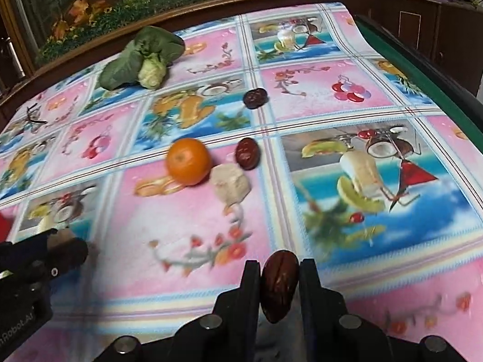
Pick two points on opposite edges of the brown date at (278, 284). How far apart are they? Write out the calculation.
Actual size ≈ 3.3 cm
Edges: (272, 323), (284, 249)
Apparent size = √((284 - 272)² + (323 - 249)²) = 75 px
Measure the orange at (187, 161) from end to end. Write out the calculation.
Actual size ≈ 3.1 cm
Edges: (168, 171), (208, 151)
Apparent size = √((208 - 168)² + (171 - 151)²) = 45 px
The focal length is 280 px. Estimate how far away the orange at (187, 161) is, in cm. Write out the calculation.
Distance from the camera = focal length × actual size / apparent size = 280 × 3.1 / 45 = 19.3 cm
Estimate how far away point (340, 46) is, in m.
0.357
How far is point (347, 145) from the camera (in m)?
0.212
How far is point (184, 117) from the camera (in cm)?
26.8
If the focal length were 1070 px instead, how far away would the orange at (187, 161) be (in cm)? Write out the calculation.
Distance from the camera = focal length × actual size / apparent size = 1070 × 3.1 / 45 = 73.7 cm
